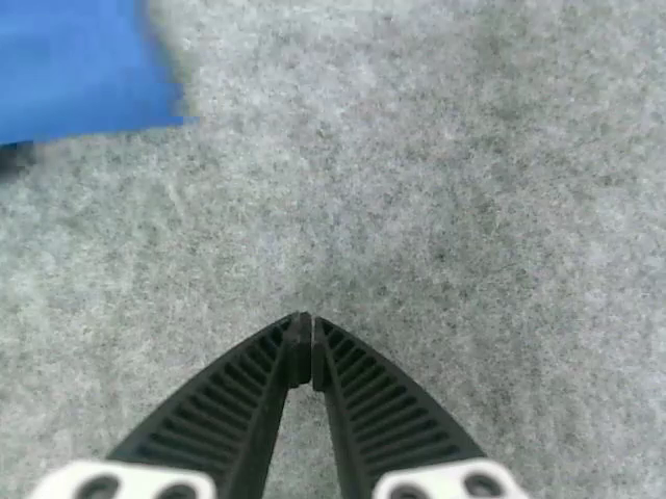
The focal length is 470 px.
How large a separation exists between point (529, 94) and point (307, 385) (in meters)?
0.113

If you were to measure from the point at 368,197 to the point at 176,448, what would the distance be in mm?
88

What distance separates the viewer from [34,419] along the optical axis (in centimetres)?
13.3

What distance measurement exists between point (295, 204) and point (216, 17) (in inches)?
2.54

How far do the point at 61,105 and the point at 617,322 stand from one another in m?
0.175

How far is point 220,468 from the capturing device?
0.251 feet

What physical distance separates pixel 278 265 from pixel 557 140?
0.095 m

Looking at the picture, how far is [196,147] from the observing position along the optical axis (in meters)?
0.143

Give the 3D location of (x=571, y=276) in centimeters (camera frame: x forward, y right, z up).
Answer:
(14.2, 6.9, -0.8)

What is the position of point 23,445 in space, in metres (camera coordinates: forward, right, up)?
(0.132, -0.091, -0.056)

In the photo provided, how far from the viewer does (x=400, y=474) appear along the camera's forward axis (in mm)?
72

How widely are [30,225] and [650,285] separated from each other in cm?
18.7

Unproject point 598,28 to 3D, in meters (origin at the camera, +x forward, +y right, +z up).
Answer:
(0.152, 0.082, 0.072)

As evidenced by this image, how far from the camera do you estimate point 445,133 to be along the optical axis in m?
0.146

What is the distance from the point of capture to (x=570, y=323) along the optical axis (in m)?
0.141

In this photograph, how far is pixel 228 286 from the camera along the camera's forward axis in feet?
0.455

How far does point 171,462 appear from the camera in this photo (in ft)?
0.251

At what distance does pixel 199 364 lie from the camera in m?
0.136
